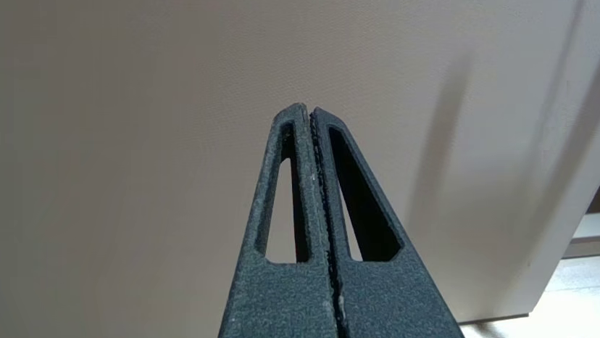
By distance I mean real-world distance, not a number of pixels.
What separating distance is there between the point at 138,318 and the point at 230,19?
49.6 cm

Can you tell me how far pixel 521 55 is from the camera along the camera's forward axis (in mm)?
474

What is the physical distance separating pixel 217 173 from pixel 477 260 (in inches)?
15.75

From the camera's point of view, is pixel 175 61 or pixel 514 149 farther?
pixel 514 149

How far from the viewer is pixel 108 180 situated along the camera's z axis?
516 millimetres

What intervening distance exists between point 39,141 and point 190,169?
0.520ft

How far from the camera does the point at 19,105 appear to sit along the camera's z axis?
438mm

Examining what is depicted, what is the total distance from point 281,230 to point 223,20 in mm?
276

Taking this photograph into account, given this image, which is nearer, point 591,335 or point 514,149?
point 514,149

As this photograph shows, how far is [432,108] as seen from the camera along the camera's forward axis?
0.505 m

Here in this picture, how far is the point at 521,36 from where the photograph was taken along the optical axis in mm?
460

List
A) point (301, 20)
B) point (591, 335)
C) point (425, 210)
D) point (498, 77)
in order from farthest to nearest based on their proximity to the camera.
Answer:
point (591, 335) > point (425, 210) > point (498, 77) > point (301, 20)

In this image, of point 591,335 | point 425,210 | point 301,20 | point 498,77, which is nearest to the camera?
point 301,20

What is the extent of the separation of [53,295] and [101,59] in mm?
390

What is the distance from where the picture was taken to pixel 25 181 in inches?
19.73

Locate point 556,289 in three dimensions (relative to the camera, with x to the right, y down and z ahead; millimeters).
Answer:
(445, 208, 874)

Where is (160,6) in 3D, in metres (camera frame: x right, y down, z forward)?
(-0.120, -0.140, 0.392)

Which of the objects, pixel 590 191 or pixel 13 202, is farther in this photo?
pixel 590 191

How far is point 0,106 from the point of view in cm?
43.6

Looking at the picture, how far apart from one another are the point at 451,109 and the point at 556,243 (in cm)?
31.6

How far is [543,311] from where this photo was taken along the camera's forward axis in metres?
0.846

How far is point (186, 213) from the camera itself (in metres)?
0.565

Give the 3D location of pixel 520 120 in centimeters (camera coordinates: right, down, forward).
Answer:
(23.8, -5.4, 53.1)
